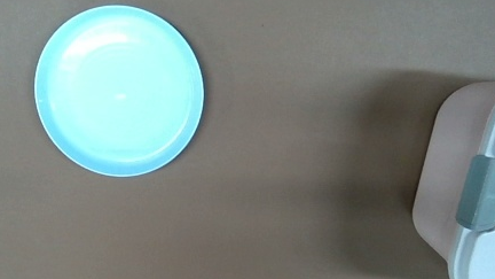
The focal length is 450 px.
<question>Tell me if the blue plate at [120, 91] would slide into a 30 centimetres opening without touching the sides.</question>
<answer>Yes.</answer>
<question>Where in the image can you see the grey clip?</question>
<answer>[486, 192]</answer>
